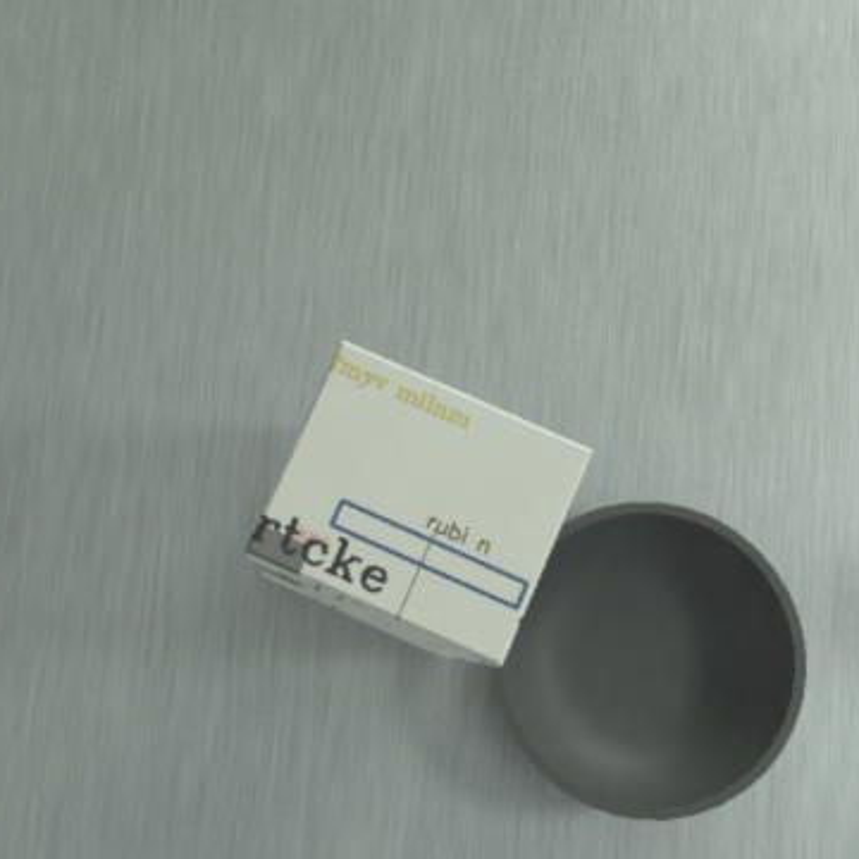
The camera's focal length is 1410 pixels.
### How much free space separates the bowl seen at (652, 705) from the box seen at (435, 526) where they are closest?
Around 0.7cm.

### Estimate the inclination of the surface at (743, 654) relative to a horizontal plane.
Around 41 degrees.

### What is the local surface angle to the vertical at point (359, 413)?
Around 90 degrees.

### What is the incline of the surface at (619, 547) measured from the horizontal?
Around 44 degrees.

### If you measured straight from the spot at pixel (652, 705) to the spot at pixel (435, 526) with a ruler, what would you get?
Around 14.5cm.

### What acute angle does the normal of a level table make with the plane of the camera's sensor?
Around 80 degrees.

